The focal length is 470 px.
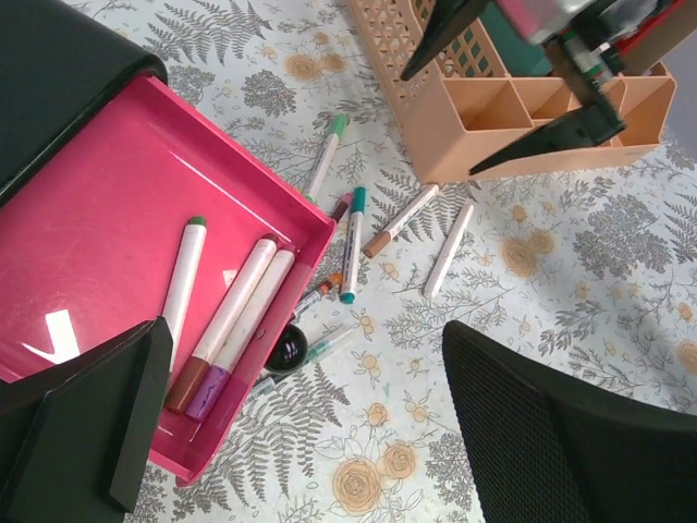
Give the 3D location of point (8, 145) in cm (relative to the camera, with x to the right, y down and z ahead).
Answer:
(-15.0, -5.1, 19.4)

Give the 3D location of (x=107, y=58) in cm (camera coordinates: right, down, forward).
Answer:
(-12.5, -10.5, 23.2)

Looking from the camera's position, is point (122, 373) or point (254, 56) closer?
point (122, 373)

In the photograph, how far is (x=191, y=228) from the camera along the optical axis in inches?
10.65

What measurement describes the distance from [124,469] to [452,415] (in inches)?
13.70

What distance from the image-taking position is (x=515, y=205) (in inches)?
21.35

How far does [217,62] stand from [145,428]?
0.457 m

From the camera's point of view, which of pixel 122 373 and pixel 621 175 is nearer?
pixel 122 373

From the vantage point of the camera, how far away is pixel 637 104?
0.605m

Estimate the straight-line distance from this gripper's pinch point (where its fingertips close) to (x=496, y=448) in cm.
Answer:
6.6

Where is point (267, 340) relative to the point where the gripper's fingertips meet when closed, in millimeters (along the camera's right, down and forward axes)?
(-30, 23, 106)

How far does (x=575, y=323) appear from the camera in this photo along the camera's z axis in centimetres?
50.1

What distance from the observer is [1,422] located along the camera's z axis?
0.212 ft

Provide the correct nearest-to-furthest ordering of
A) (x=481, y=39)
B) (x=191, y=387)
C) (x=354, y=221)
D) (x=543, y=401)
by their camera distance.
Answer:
(x=543, y=401), (x=191, y=387), (x=354, y=221), (x=481, y=39)

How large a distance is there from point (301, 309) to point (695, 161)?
2.046 ft

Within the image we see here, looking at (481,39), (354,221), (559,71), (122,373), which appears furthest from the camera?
(481,39)

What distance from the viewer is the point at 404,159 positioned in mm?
517

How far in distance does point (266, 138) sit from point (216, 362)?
0.276 metres

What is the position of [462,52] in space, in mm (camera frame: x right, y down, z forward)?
(127, -235, 540)

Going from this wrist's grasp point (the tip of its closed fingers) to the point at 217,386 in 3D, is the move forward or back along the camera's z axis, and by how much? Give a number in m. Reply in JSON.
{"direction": "forward", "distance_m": 0.105}

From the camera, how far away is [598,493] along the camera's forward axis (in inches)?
2.76

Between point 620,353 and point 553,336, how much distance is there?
7.9 centimetres

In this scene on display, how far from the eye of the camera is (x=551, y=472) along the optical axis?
0.083 meters

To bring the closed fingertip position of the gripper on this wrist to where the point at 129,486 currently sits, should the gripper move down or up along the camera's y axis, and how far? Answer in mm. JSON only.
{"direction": "down", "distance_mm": 35}

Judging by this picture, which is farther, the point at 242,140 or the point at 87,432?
the point at 242,140

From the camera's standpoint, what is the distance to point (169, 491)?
318 mm
